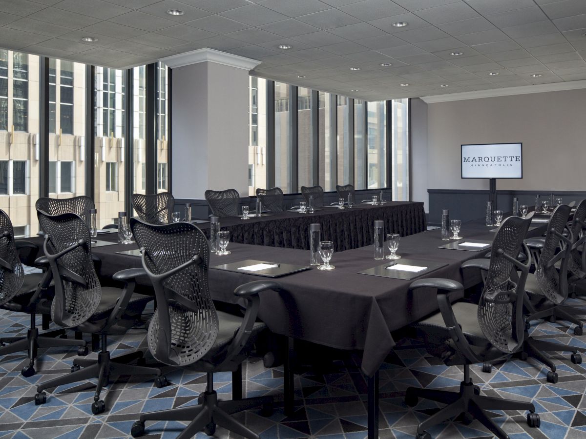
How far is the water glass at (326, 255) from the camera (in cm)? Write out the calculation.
Edge pixels: (327, 241), (326, 270)
Physical size ~ 14.9 cm
Size in pixels = sqrt((327 - 326)**2 + (270 - 241)**2) = 29 px
Focal length ~ 510 px
Distance = focal length * physical size / size in pixels = 510 * 14.9 / 29 = 262.0 cm
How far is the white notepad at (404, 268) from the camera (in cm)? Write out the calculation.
Edge pixels: (388, 266), (424, 270)
Physical size ~ 18.4 cm
Size in pixels = sqrt((424 - 388)**2 + (270 - 266)**2) = 36 px
Distance = focal length * physical size / size in pixels = 510 * 18.4 / 36 = 260.7 cm
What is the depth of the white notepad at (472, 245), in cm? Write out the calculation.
Edge pixels: (458, 243), (489, 246)
Physical size ~ 20.8 cm
Size in pixels = sqrt((489 - 458)**2 + (246 - 243)**2) = 31 px
Distance = focal length * physical size / size in pixels = 510 * 20.8 / 31 = 342.2 cm
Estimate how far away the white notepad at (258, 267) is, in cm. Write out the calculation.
Edge pixels: (237, 268), (278, 265)
Physical size ~ 21.2 cm
Size in pixels = sqrt((278 - 237)**2 + (268 - 265)**2) = 41 px
Distance = focal length * physical size / size in pixels = 510 * 21.2 / 41 = 263.7 cm
